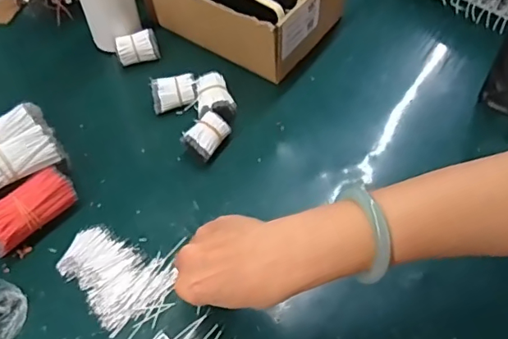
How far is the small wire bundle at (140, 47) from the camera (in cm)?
59.9
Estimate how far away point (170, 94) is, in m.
0.551
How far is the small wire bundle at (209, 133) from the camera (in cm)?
52.9
